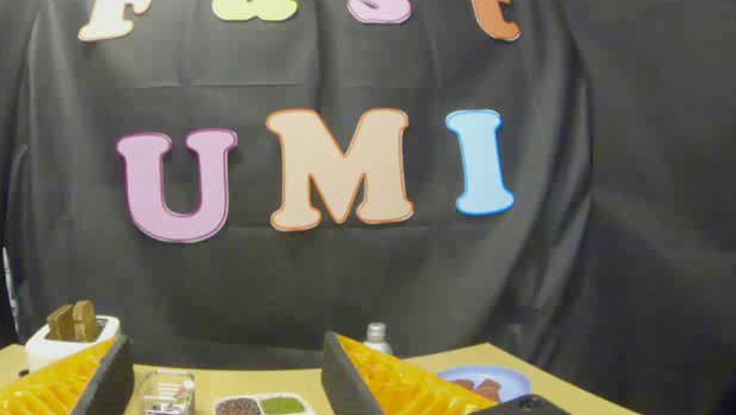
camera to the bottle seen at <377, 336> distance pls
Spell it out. Fifty-three centimetres
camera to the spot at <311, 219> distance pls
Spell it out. Eighty-nine centimetres
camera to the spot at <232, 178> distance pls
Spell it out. Eighty-six centimetres
